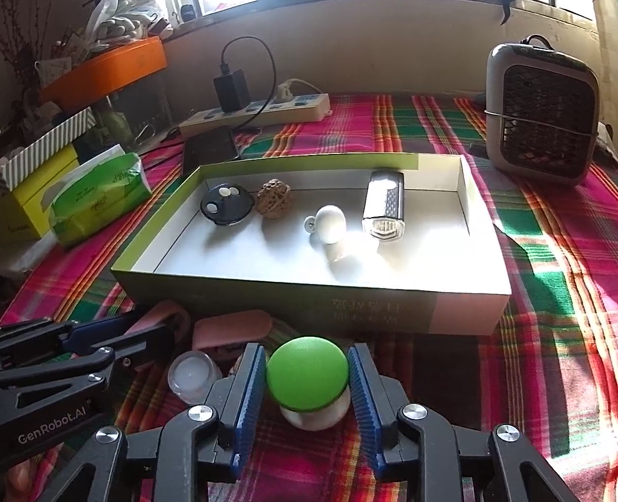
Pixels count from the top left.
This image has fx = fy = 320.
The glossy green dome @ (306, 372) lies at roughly 10.6cm from the camera.
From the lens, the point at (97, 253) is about 25.7cm away.
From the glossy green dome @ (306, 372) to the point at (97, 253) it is 25.7cm.
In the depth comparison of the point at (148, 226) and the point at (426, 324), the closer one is the point at (426, 324).
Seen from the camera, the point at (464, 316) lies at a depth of 12.8cm.
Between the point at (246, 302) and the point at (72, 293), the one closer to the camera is the point at (246, 302).
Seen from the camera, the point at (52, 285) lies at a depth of 23.4cm.
